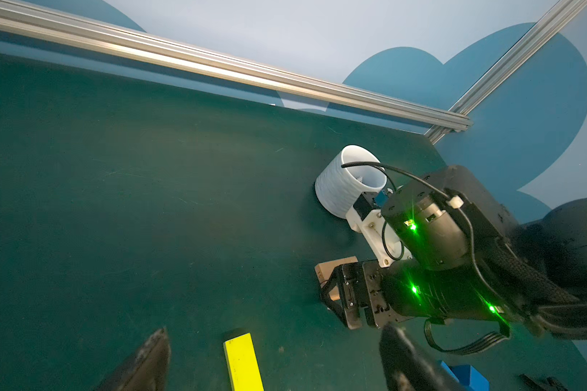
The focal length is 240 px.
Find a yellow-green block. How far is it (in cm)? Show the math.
Location: (241, 360)
Edge pixels: (228, 368), (256, 361)
Span in pixels = √((256 - 228)² + (368 - 361)²) = 29 px
Physical span ≈ 3.0 cm
Depth = focal length · physical span / span in pixels = 240 · 3.0 / 29 = 24.8 cm
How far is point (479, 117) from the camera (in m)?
0.677
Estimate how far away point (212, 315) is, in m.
0.286
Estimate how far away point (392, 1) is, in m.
0.458
